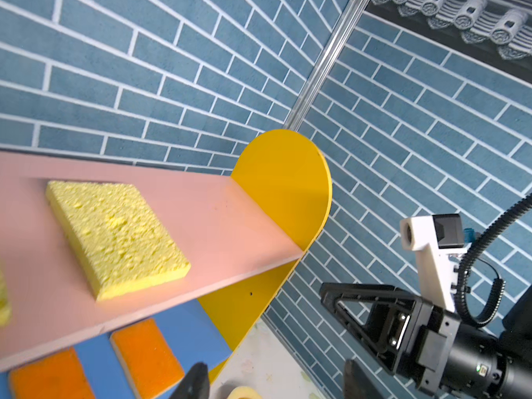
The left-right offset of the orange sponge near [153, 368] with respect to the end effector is 184 mm to the left.
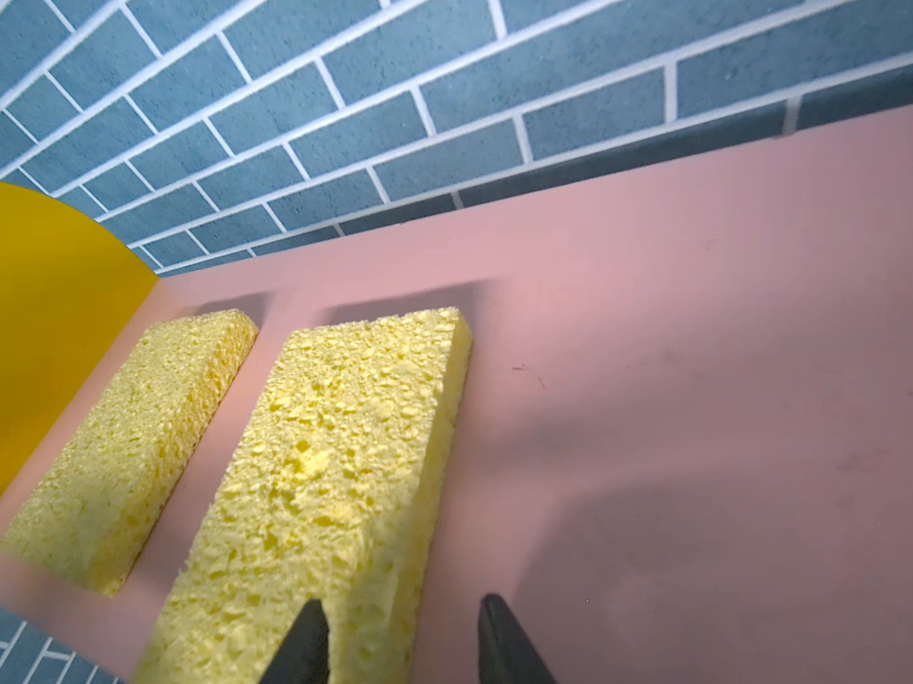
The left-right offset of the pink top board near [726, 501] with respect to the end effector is 75 mm to the right.
